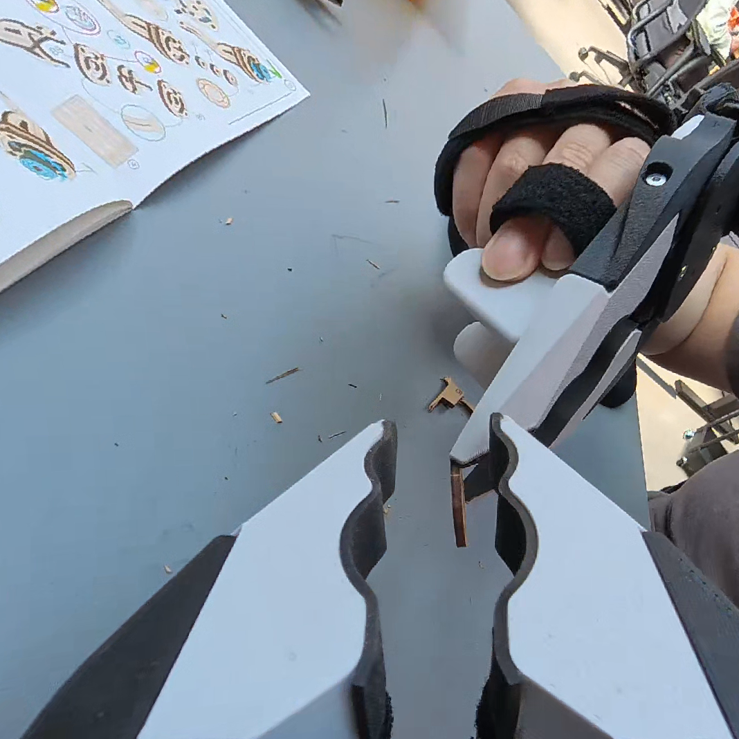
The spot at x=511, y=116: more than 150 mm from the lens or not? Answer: Yes
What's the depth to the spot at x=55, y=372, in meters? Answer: 0.18 m
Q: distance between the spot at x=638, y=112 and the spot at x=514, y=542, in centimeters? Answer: 18 cm
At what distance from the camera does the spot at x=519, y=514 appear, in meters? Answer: 0.09 m
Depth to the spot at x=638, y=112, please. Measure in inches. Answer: 8 in
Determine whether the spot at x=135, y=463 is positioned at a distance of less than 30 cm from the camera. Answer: Yes
